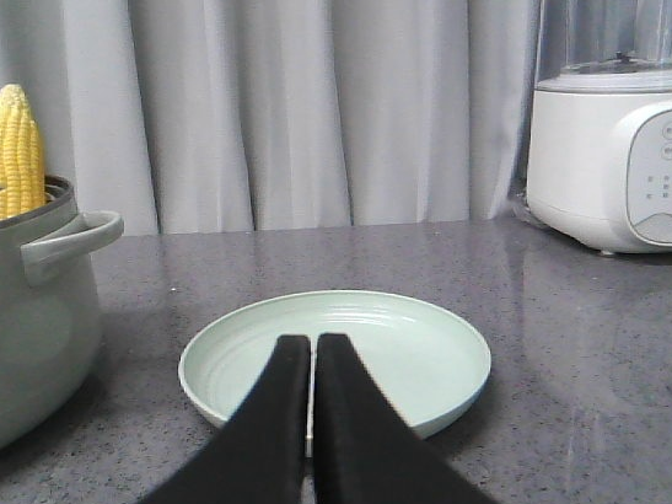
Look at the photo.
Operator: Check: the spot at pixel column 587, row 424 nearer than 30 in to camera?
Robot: yes
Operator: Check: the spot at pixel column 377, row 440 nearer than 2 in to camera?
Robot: no
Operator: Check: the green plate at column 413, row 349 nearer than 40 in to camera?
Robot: yes
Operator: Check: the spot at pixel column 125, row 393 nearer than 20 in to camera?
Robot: yes
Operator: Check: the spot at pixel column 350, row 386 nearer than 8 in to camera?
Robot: yes
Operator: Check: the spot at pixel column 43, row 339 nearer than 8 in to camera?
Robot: no
